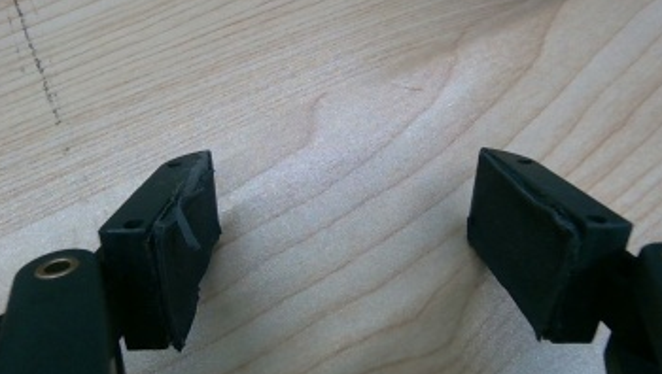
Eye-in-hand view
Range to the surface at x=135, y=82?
approx. 0.126 m

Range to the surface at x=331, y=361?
approx. 0.093 m

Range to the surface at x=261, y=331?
approx. 0.095 m

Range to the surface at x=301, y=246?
approx. 0.104 m

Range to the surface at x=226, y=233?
approx. 0.105 m

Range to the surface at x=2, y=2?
approx. 0.140 m

